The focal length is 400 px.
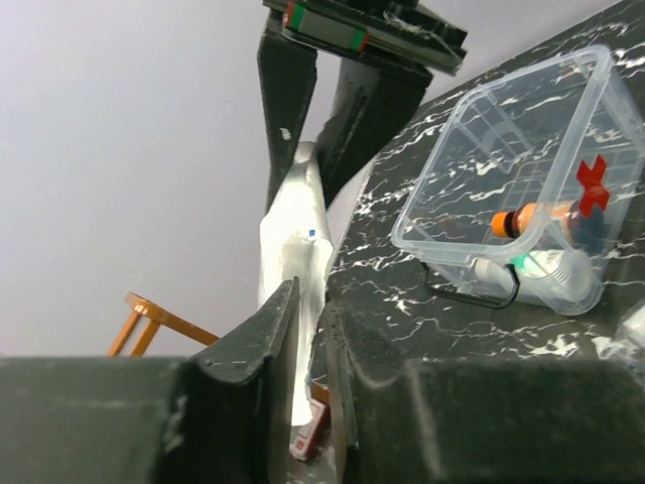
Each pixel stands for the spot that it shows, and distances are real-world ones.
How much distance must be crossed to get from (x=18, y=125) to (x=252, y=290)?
0.417 meters

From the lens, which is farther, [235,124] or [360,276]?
[235,124]

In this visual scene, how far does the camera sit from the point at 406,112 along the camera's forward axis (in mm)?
161

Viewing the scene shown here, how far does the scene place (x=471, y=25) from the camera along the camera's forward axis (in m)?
0.683

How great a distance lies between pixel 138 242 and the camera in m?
0.607

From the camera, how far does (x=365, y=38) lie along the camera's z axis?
0.144 metres

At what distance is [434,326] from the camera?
0.474 m

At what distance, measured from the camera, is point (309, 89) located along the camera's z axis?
15.3 cm

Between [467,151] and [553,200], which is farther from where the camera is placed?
[467,151]

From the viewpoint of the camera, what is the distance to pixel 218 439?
47 mm

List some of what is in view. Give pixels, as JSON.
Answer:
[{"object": "packet", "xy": [292, 233]}]

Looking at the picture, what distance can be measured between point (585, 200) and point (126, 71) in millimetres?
651

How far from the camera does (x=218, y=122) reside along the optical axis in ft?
2.295

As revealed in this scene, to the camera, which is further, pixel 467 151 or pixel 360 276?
pixel 360 276

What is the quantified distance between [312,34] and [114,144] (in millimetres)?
561

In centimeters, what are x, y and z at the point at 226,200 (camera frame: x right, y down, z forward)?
(-15.5, -7.8, 69.1)

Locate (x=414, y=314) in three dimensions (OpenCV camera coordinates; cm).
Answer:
(12.9, 9.0, 51.1)

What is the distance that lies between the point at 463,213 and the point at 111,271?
514 millimetres
